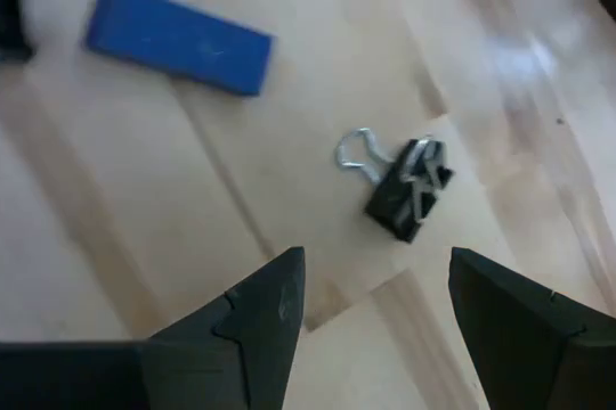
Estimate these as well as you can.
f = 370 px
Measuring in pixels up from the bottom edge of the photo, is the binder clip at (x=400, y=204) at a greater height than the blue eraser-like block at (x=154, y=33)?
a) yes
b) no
b
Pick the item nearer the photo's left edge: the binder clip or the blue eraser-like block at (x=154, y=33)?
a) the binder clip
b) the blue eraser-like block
b
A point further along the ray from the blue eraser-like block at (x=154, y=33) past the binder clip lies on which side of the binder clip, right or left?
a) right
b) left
a
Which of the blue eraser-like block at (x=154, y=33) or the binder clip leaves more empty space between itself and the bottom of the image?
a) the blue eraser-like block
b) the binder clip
a
